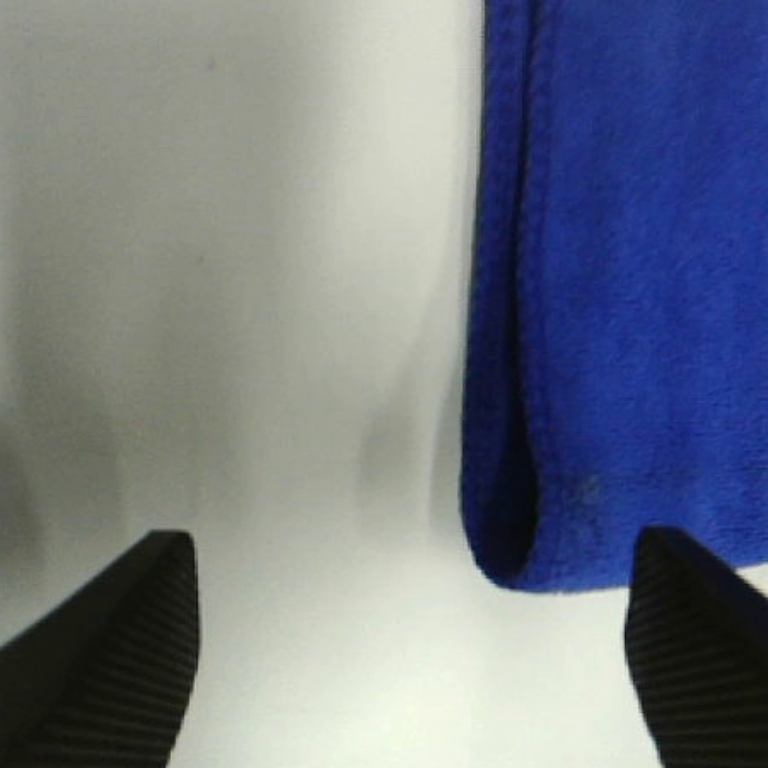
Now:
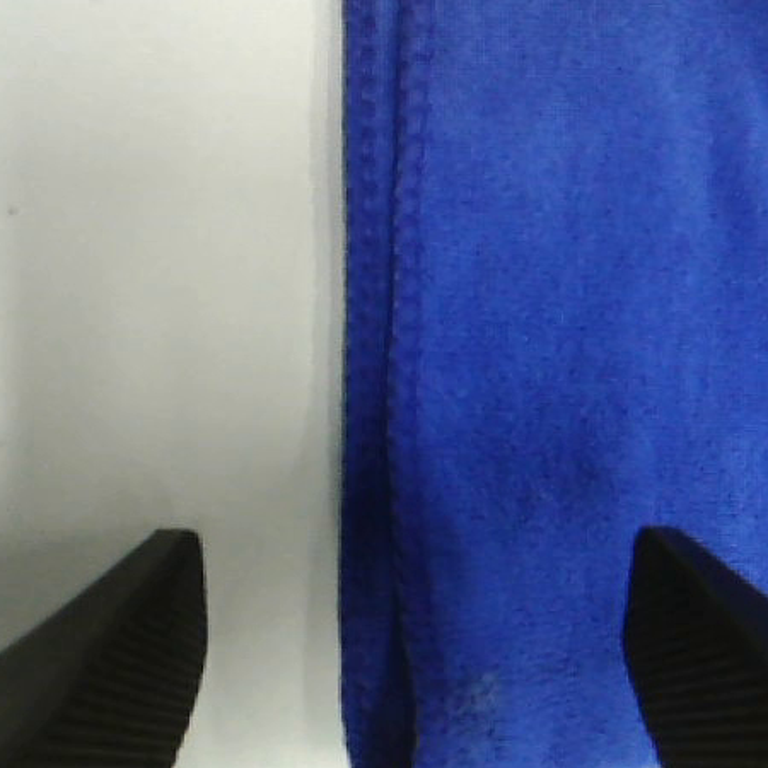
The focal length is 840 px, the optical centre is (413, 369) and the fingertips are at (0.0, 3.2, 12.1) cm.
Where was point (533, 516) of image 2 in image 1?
[628, 354]
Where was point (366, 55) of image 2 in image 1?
out of view
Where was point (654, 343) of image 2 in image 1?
[741, 212]
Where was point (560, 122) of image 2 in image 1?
[674, 8]
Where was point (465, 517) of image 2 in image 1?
[575, 351]
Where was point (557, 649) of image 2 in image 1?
[642, 465]
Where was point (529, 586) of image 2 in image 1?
[623, 412]
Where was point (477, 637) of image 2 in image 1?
[583, 446]
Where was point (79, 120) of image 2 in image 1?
out of view
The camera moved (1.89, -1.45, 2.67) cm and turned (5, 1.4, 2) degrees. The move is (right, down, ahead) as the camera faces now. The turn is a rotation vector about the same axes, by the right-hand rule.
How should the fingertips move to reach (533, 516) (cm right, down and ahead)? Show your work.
Same point in image 1: (628, 354)
Lens distortion: small
Without the rotation = (628, 354) rotated by (-5, -1.4, -2) degrees = (607, 420)
Parallax in y = 420 - 516 = -96 px
Pixels from centre = 420 - 369 = 51 px
Depth = (focal length * move down - pixels from centre * move ahead) / parallax = (840 * (-1.45) - 51 * 2.67) / (-96) = (-1218 - 136.17) / (-96) = -1354.17 / (-96) = 14.1 cm
Right of the camera = (x - centre x) * depth / focal length = (533 - 413) * 14.1 / 840 = 2.0 cm
Down from the camera = (y - centre y) * depth / focal length = (516 - 369) * 14.1 / 840 = 2.5 cm
Offset = (right, down, depth) - fingertips = (2.0, 2.5, 14.1) - (0.0, 3.2, 12.1) = (2.0, -0.7, 2.0) cm
Between the fingers? no
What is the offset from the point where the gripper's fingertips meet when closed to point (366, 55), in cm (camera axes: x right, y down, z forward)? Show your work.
Same point in image 1: out of view, so can't triangulate
Estimated depth ~ 12.9 cm
Right of the camera = (x - centre x) * depth / focal length = (366 - 413) * 12.9 / 840 = -0.7 cm
Down from the camera = (y - centre y) * depth / focal length = (55 - 369) * 12.9 / 840 = -4.8 cm
Offset = (right, down, depth) - fingertips = (-0.7, -4.8, 12.9) - (0.0, 3.2, 12.1) = (-0.7, -8.0, 0.8) cm
Between the fingers? no
